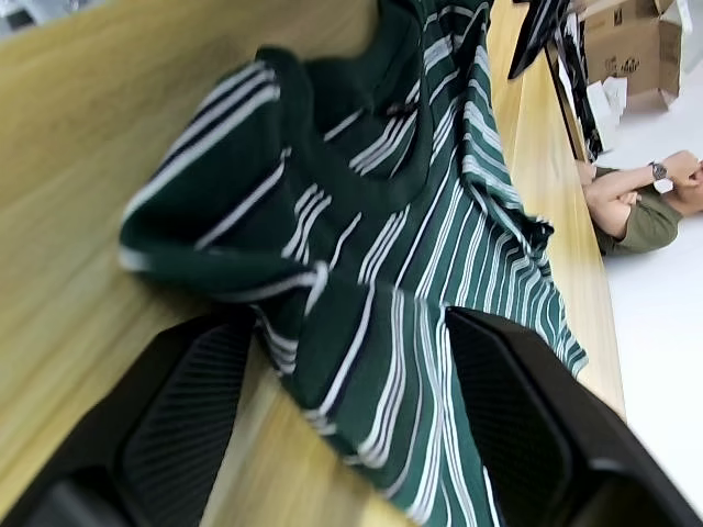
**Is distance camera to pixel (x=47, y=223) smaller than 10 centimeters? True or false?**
true

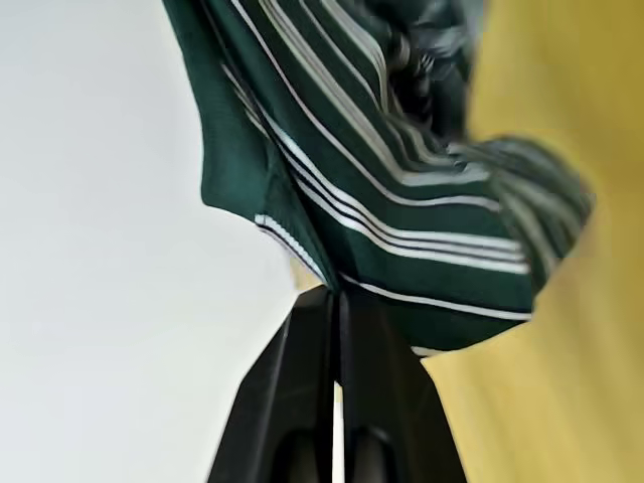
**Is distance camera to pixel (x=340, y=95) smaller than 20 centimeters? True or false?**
true

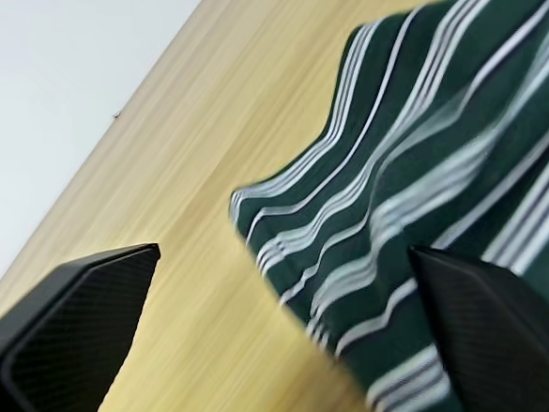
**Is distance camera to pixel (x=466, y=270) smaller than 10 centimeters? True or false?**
true

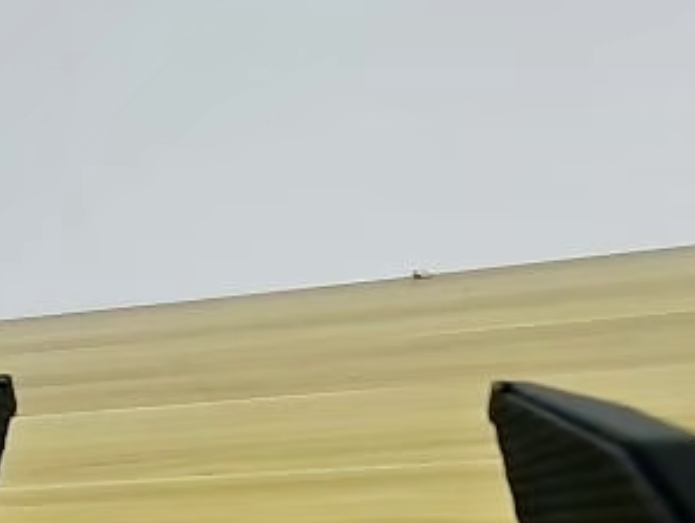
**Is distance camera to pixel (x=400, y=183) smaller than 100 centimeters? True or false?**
true

